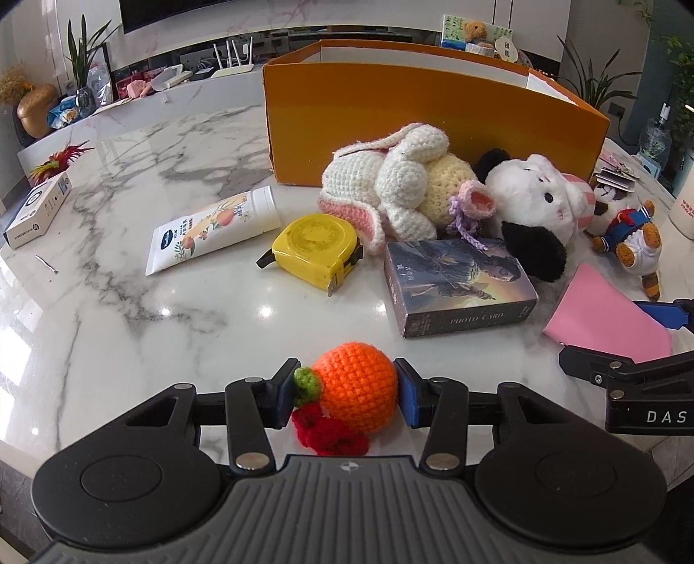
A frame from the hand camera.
<question>I'm trying to tell which is farther from the camera, the photo card box seen at (x=455, y=286) or the open orange box seen at (x=426, y=117).</question>
<answer>the open orange box</answer>
<question>Which of the two, the tube or the crocheted rabbit, is further from the camera?</question>
<answer>the tube</answer>
<question>Tell me how wide the yellow tape measure is. Use centimetres.</question>
<answer>5.5 cm</answer>
<question>Give the depth of the marble table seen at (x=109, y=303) relative to the camera. Use centimetres.</question>
<answer>19.6 cm</answer>
<question>Which lies at a shorter distance from the camera: the crocheted orange fruit or the white plush dog?</question>
<answer>the crocheted orange fruit</answer>
